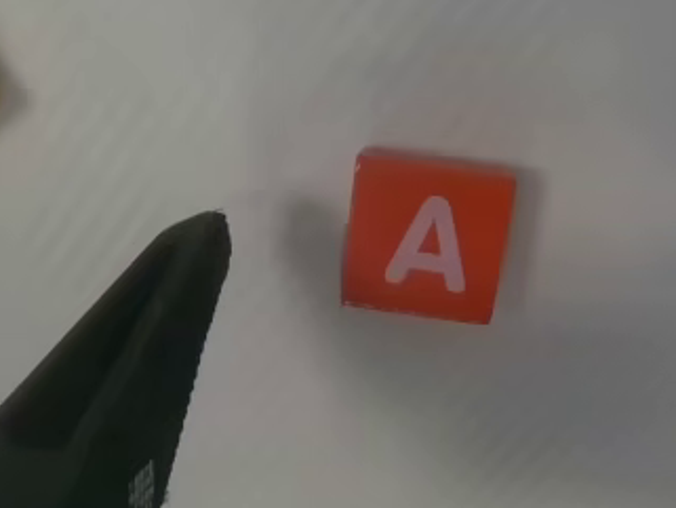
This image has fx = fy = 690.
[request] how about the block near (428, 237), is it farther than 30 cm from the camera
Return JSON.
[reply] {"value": false}
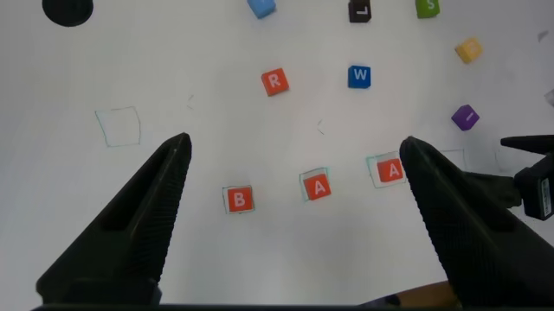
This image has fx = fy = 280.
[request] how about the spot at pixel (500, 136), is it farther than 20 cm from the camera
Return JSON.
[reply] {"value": true}
